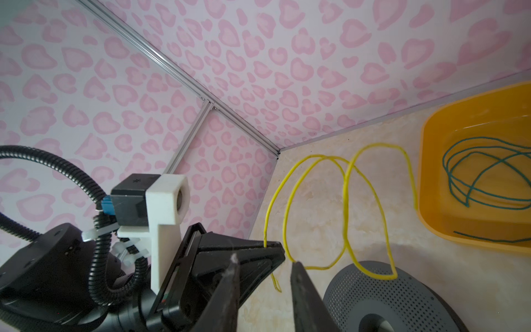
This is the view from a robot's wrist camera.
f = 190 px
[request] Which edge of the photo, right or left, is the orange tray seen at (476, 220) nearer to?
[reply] right
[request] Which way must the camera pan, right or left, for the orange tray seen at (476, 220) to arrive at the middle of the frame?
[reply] right
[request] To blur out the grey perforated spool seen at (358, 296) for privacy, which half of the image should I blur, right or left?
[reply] right
